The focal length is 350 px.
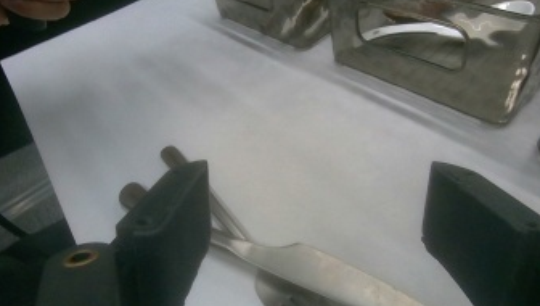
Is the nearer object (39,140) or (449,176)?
(449,176)

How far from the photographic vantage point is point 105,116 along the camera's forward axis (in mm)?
327

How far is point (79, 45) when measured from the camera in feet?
1.45

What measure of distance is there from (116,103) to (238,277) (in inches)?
8.83

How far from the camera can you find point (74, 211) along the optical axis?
0.831ft

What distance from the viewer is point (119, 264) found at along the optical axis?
0.07 meters

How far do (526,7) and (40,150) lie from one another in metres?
0.41

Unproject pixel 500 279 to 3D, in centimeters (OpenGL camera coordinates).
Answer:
(4.7, -2.6, -6.8)

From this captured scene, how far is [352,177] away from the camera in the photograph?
8.71 inches

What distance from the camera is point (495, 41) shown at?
0.19m

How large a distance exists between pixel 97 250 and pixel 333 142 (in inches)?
7.70

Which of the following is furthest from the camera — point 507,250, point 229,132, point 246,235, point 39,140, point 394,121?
point 39,140

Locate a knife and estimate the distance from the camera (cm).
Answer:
[347,282], 16.0 cm

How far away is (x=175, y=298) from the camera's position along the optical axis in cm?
7.4

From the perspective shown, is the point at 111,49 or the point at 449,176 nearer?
the point at 449,176

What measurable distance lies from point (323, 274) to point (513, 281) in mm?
109

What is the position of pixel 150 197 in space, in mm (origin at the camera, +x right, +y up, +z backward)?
(-27, -10, -80)

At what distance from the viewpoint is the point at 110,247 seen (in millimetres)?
68
